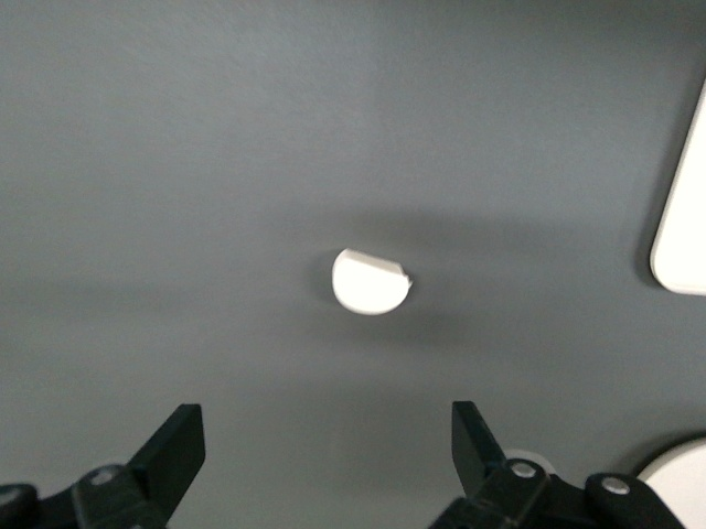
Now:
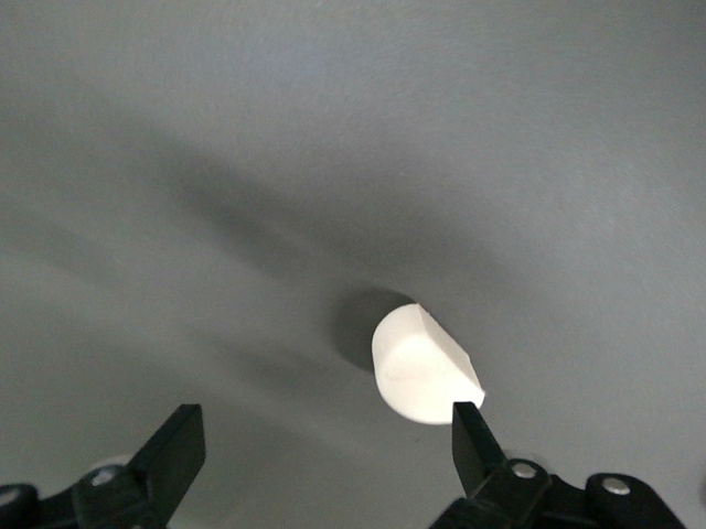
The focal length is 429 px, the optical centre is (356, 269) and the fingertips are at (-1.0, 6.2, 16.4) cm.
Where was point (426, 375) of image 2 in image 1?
[366, 281]
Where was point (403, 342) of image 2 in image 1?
[343, 264]
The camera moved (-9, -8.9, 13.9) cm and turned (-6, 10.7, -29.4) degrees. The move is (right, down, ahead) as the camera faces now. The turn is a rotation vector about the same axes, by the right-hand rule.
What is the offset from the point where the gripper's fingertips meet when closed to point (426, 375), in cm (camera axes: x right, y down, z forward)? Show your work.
Match in image 1: (366, 281)
Lens distortion: small
Without the rotation = (366, 281) rotated by (6, -10.7, 29.4) degrees = (293, 221)
Disparity in y = 221 − 375 = -154 px
Pixels from centre = 221 − 269 = -48 px
Depth = (focal length × move down − pixels from centre × move ahead) ÷ disparity = (429 × (-8.9) − (-48) × 13.9) ÷ (-154) = (-3818.1 − (-667.2)) ÷ (-154) = -3150.9 ÷ (-154) = 20.5 cm
Right of the camera = (x − centre x) × depth ÷ focal length = (426 − 356) × 20.5 ÷ 429 = 3.3 cm
Down from the camera = (y − centre y) × depth ÷ focal length = (375 − 269) × 20.5 ÷ 429 = 5.1 cm
From the fingertips = (right, down, depth) − fingertips = (3.3, 5.1, 20.5) − (-1.0, 6.2, 16.4) = (4.3, -1.1, 4.1) cm
Between the fingers? no
